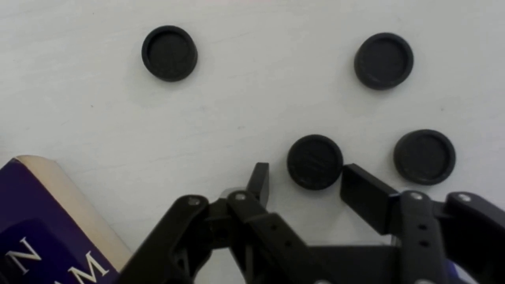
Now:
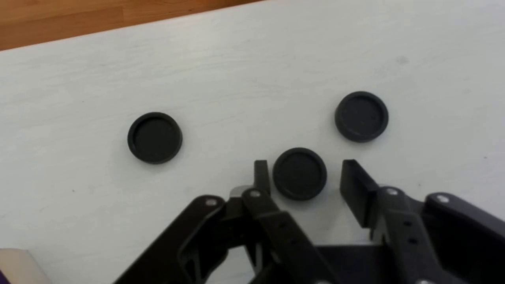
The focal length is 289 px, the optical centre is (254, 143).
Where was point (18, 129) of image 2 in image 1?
[31, 41]
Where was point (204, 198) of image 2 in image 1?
on the gripper
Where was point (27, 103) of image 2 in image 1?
[36, 14]
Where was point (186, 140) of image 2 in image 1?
[200, 58]
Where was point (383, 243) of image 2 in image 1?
on the gripper
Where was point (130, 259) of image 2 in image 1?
[150, 172]
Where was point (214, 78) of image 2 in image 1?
out of view
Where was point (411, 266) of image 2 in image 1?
on the gripper
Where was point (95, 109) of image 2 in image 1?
[107, 22]
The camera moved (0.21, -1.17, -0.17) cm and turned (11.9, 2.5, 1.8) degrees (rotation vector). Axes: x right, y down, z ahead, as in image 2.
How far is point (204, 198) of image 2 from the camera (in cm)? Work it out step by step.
In image 1: it moves with the camera, so can't triangulate
Depth by eye ≈ 12.0 cm
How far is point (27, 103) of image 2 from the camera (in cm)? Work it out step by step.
In image 1: (36, 14)
Lens distortion: small
Without the rotation = (36, 14) rotated by (-11.9, -2.5, -1.8) degrees = (28, 84)
Shift in y = 84 - 103 = -19 px
Pixels from centre = 84 - 143 = -59 px
Depth = (focal length · move down - pixels from centre · move ahead) / shift = (289 · (-1.17) - (-59) · (-0.17)) / (-19) = (-338.13 - 10.03) / (-19) = -348.16 / (-19) = 18.3 cm
